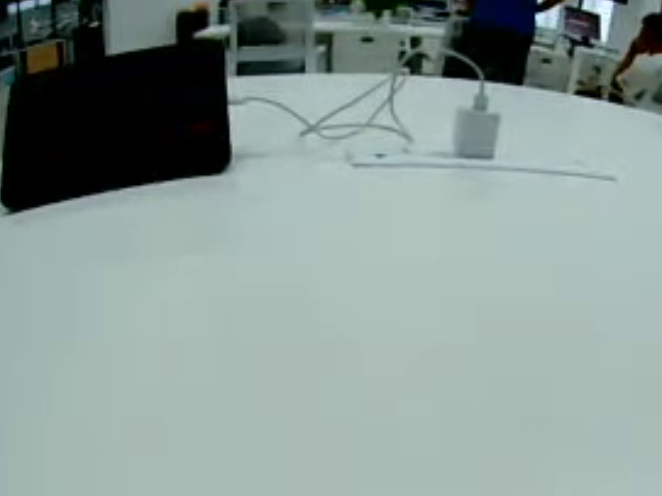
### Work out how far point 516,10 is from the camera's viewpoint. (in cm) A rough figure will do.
About 270 cm from the camera.

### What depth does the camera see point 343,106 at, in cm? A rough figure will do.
Its depth is about 75 cm.

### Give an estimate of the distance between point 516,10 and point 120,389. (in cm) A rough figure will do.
Looks like 310 cm.

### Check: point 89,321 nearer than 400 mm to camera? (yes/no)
Yes

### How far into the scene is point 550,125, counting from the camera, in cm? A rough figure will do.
Point 550,125 sits about 74 cm away.

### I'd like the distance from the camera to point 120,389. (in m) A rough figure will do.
Roughly 0.22 m.

